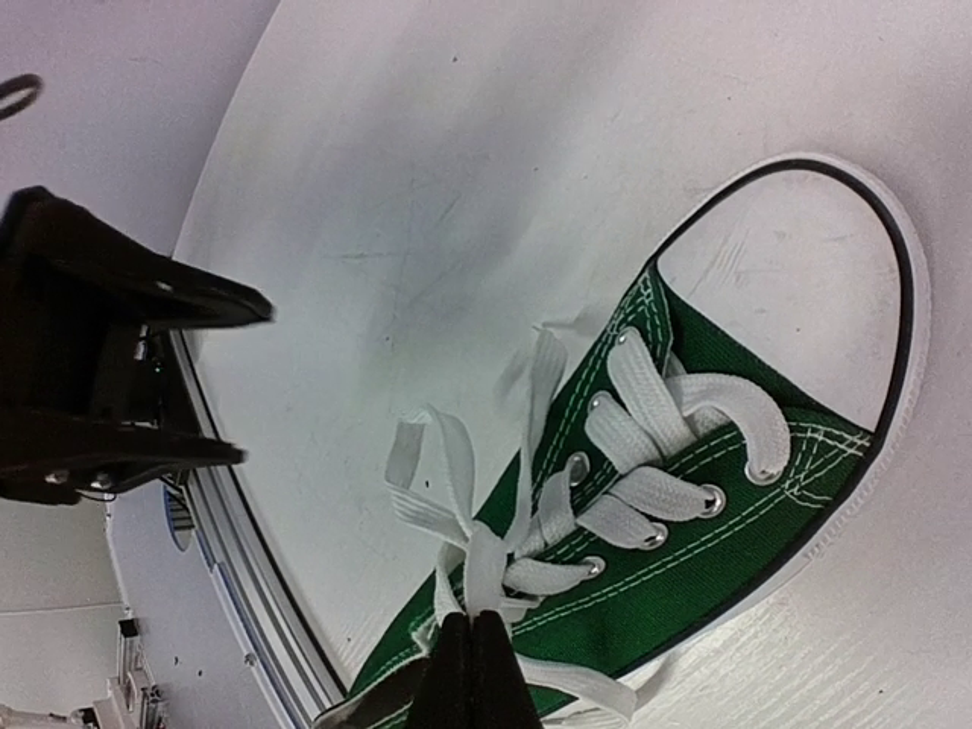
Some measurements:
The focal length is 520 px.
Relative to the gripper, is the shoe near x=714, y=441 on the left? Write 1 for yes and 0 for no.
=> 0
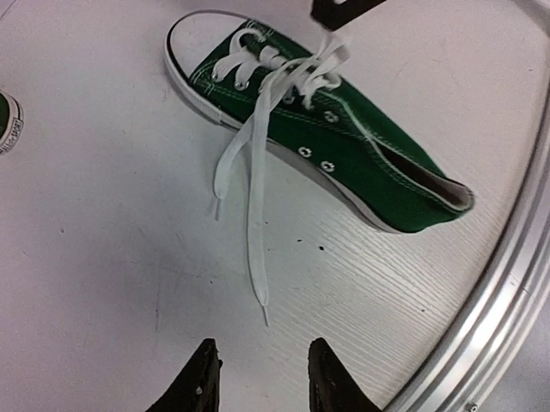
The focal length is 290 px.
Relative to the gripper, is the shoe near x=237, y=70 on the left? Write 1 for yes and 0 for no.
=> 1
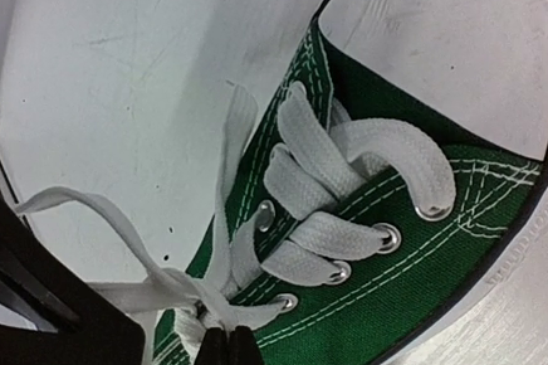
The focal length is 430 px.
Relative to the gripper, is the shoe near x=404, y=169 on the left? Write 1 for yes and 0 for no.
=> 0
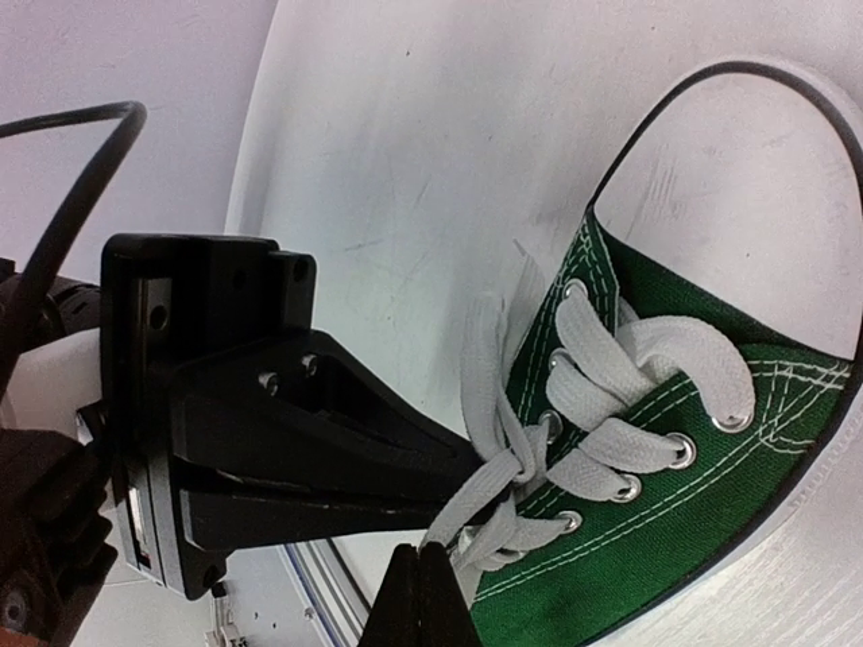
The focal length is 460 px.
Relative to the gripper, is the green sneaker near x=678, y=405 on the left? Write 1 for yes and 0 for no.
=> 0
